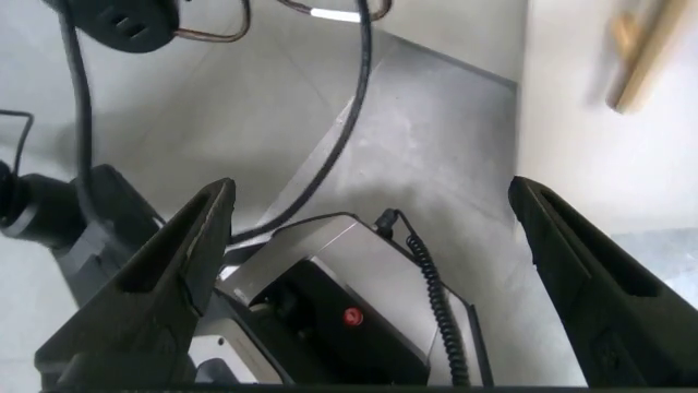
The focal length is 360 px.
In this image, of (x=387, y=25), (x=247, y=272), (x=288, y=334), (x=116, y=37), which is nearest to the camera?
(x=116, y=37)

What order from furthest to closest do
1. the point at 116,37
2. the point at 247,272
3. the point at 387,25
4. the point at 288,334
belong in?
the point at 387,25
the point at 247,272
the point at 288,334
the point at 116,37

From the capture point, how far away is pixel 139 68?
56.1 cm

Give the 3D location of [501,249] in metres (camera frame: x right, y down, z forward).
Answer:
(0.302, 0.109, 0.714)

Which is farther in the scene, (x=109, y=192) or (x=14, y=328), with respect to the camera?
(x=14, y=328)

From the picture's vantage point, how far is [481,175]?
0.772m

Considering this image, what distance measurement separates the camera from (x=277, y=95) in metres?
0.773

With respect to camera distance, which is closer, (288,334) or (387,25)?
(288,334)

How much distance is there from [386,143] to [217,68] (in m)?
0.422

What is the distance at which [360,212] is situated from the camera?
857 millimetres

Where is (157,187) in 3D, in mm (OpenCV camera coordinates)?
(-381, -15, 702)

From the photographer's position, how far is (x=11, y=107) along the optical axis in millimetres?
493

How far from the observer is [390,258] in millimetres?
556

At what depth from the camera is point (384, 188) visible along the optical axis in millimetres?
853

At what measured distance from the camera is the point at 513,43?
1.937ft

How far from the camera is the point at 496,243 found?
719 mm

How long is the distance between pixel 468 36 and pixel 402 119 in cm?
26.6

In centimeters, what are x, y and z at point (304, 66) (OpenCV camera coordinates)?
(-9.8, -27.9, 77.4)

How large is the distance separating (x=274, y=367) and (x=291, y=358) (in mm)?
44

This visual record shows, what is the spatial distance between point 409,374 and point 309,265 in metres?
0.224

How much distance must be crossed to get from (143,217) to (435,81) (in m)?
0.710

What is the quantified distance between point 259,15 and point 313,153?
1.272 feet

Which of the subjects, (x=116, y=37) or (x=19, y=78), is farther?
(x=19, y=78)
